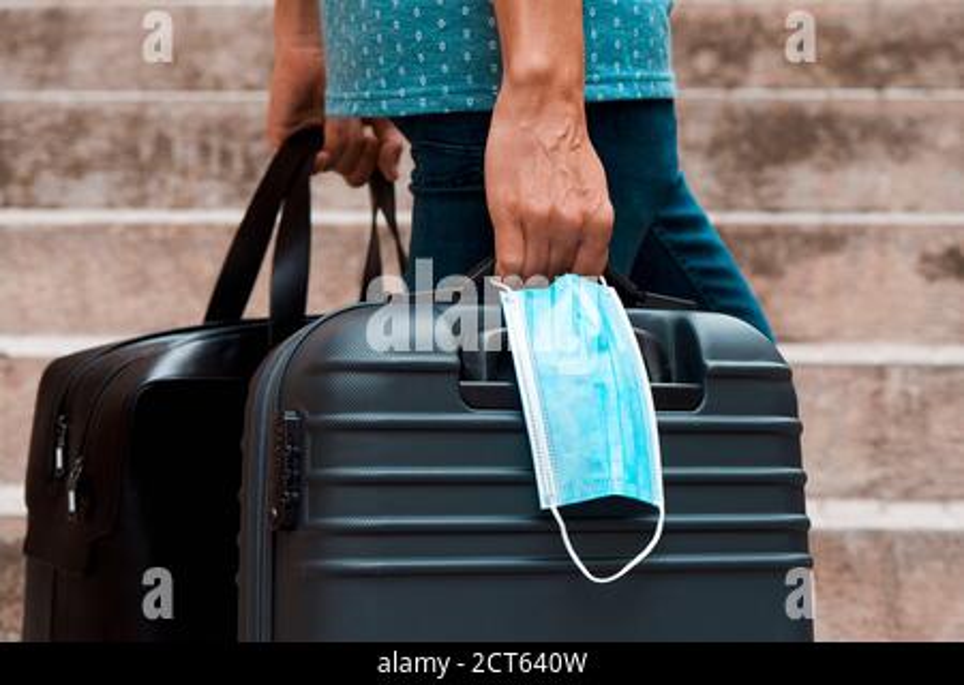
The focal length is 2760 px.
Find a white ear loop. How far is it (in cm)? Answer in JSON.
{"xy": [624, 568], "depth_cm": 208.0}
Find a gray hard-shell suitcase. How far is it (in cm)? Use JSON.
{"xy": [463, 495], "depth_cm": 206.4}
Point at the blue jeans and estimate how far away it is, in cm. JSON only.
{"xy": [635, 195], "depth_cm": 222.5}
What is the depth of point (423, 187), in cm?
225.0
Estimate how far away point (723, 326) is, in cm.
215.2
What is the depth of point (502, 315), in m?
2.107
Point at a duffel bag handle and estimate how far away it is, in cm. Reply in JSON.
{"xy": [290, 238], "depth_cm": 243.1}
